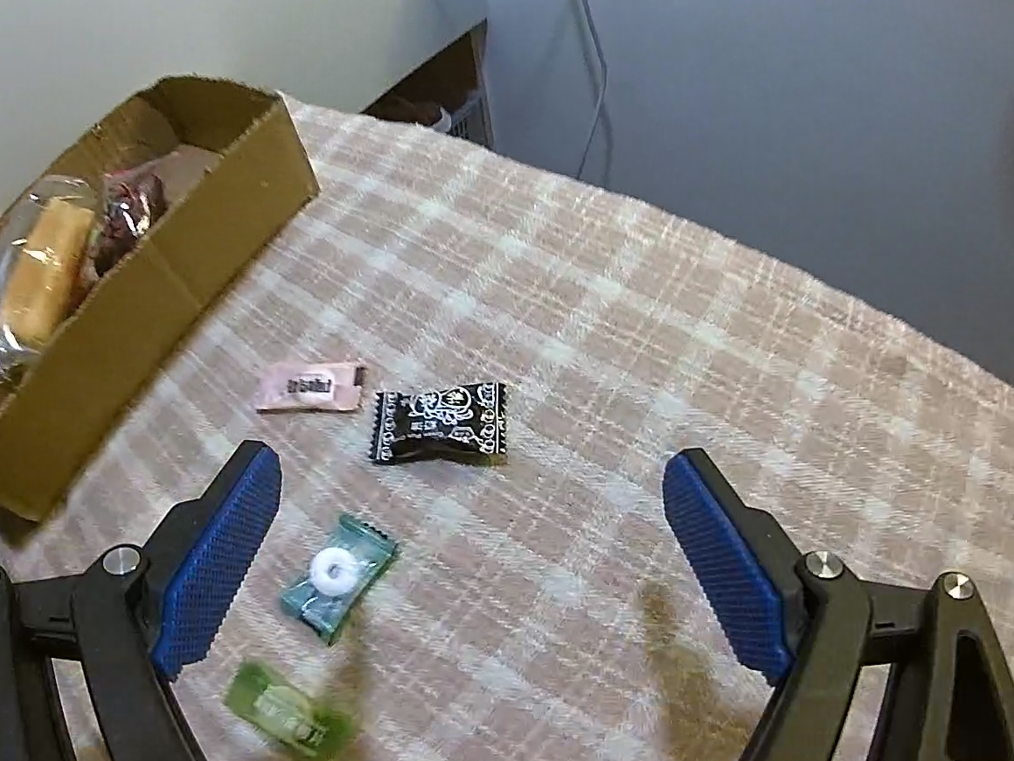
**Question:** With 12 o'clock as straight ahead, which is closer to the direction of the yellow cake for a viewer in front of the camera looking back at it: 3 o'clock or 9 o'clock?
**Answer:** 3 o'clock

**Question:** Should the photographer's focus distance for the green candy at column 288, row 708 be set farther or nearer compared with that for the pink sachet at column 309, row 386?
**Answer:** nearer

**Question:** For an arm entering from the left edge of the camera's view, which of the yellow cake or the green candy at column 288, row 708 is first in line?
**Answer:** the yellow cake

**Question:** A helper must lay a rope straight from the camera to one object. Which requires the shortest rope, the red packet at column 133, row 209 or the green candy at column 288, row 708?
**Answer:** the green candy

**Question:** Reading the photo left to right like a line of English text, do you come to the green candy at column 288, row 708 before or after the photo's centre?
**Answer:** before

